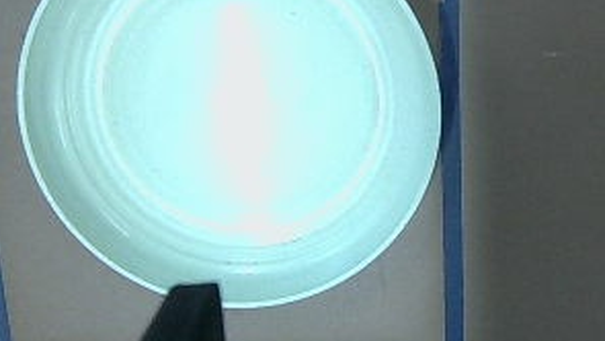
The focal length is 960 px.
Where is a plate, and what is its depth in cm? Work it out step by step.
Location: (230, 79)
Edge pixels: (20, 59), (438, 145)
Span in pixels = sqrt((438 - 20)**2 + (145 - 59)**2) = 427 px
Actual span ~ 19.7 cm
Distance = focal length * actual span / span in pixels = 960 * 19.7 / 427 = 44.3 cm
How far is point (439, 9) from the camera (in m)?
0.460
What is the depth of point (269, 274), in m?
0.477
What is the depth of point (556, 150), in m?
0.477
